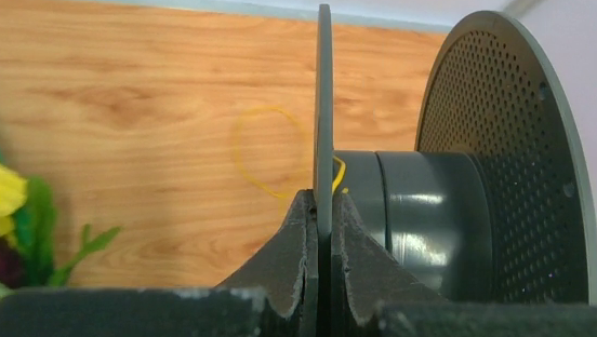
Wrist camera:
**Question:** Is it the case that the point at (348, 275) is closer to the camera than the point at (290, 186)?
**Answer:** Yes.

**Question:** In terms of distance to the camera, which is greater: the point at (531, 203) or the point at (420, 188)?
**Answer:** point at (420, 188)

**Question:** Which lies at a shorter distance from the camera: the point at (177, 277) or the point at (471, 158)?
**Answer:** point at (471, 158)

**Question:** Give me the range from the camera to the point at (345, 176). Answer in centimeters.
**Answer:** 17.3

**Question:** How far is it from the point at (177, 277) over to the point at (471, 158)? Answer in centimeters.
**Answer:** 41.6

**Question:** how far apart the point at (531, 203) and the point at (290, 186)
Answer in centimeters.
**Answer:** 49.2

